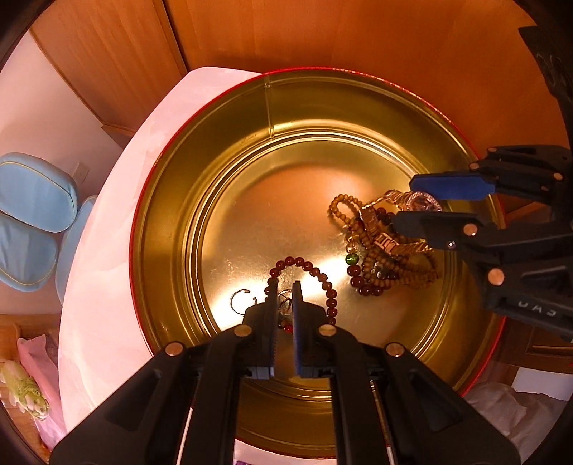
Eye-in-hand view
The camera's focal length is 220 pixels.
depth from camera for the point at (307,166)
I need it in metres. 0.193 metres
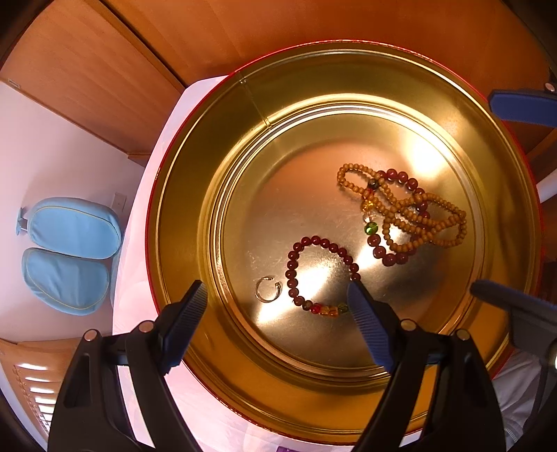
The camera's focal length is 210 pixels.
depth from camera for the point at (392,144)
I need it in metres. 0.161 metres
